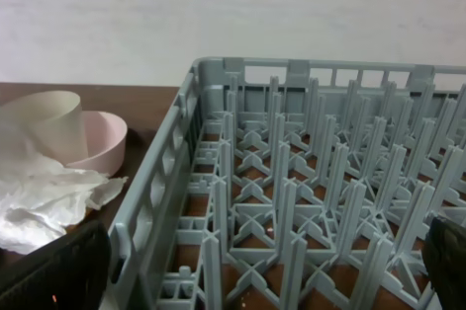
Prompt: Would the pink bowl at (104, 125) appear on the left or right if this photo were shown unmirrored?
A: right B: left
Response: B

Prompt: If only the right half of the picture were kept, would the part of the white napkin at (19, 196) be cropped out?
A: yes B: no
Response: A

